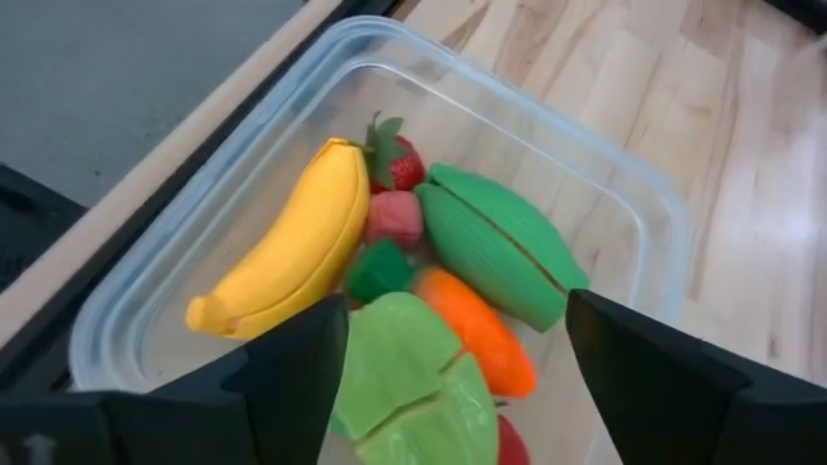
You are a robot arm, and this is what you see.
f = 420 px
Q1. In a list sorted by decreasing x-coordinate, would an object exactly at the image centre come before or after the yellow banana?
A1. Before

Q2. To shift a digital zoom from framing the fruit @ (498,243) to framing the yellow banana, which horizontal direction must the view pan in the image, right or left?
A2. Left

